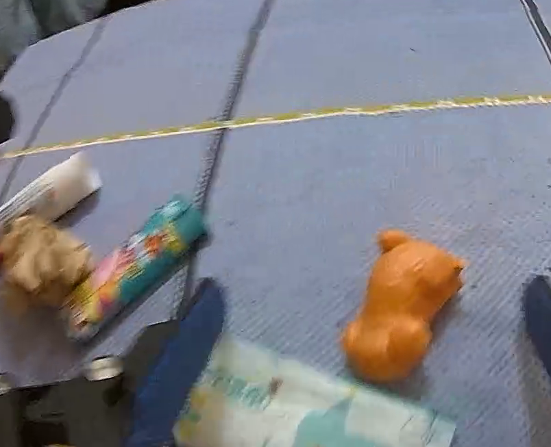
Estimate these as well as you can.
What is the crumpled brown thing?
Probably a ball of crumpled paper
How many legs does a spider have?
A spider has eight legs.
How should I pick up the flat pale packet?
Pinch it gently by an edge and lift slowly so it doesn't tear or get squashed.
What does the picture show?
A gripper is held over a grey-blue fabric surface with an orange animal figure, a pale flat packet, a colourful tube-like item, a white item and a crumpled brown item on it.
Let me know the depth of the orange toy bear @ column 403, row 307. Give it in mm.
109 mm.
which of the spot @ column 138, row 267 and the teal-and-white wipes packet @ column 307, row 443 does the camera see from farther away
The spot @ column 138, row 267.
